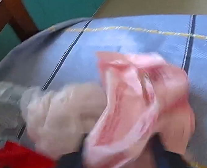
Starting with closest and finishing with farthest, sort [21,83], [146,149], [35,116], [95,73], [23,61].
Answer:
[146,149], [35,116], [95,73], [21,83], [23,61]

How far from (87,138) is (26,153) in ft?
0.179

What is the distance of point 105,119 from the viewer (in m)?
0.112

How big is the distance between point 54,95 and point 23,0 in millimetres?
630

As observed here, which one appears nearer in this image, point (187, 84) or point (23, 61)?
point (187, 84)

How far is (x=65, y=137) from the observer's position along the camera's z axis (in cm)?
12.1

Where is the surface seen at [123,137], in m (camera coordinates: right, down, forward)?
(0.011, 0.030, 0.104)

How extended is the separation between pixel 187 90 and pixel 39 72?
0.202 meters

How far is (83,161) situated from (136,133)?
1.32 inches

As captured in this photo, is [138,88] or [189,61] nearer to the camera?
[138,88]

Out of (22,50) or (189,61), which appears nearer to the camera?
(189,61)

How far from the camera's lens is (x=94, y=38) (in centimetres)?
26.8

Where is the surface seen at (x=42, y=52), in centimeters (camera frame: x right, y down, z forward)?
(-10.0, -5.1, 29.2)

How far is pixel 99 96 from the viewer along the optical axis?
0.137 meters

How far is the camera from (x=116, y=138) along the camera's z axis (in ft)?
0.343

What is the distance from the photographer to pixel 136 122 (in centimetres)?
10.9

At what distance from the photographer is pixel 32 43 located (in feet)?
0.968

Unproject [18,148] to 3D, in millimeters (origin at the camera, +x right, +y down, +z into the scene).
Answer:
(-67, 48, 129)

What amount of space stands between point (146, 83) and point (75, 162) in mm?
71

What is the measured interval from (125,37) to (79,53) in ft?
0.218

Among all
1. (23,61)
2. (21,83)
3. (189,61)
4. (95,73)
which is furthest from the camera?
(23,61)

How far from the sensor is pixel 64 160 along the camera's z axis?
0.305ft

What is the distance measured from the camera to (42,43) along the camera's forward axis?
307 millimetres
